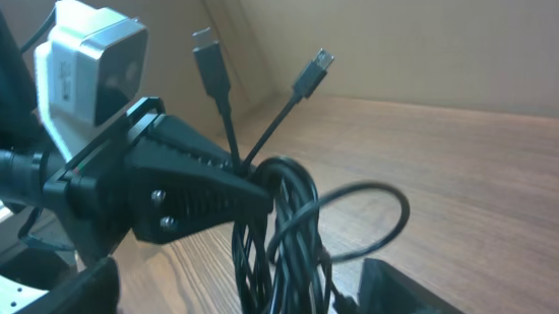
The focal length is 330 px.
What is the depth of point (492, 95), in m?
0.599
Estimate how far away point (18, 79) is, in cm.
19.9
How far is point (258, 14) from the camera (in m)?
0.988
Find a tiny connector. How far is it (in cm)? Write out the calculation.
Location: (314, 72)
Opposite edges: (296, 97), (329, 53)
Size in the image = sqrt((329 - 296)^2 + (97 - 53)^2) = 55 px
Real size: about 2.5 cm
Distance = focal length * real size / size in the image = 330 * 2.5 / 55 = 15.0 cm
